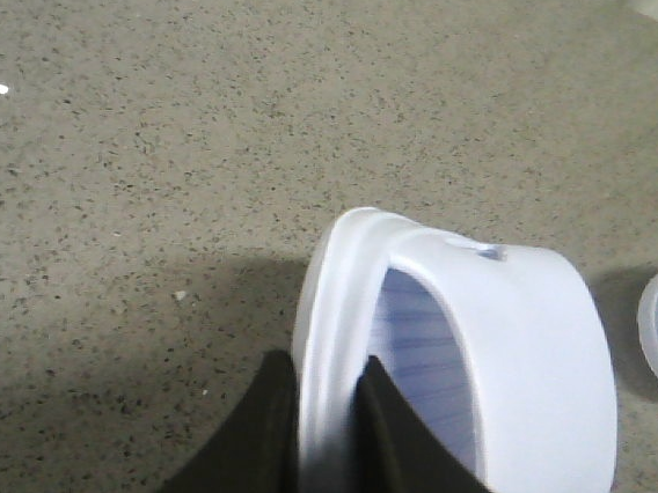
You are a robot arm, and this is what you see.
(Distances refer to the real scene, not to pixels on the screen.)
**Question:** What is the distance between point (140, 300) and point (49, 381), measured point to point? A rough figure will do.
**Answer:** roughly 4 centimetres

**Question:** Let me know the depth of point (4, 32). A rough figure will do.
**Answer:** Depth: 26 centimetres.

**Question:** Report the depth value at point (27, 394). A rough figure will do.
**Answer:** I'd say 20 centimetres.

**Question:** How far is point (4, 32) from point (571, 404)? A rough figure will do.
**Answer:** 27 centimetres

